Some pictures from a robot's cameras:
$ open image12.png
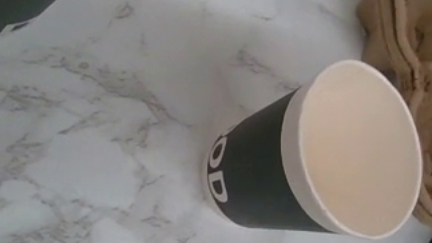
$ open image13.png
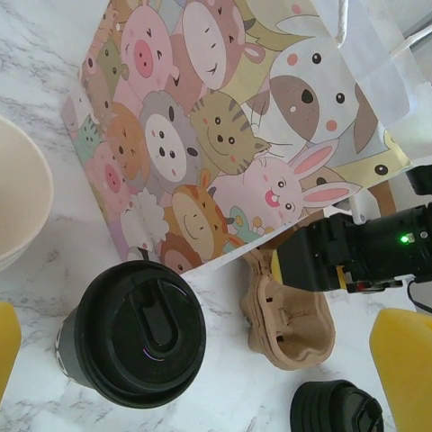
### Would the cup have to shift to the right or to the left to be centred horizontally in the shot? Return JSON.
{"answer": "right"}

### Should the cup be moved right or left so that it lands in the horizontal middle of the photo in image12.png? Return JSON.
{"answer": "left"}

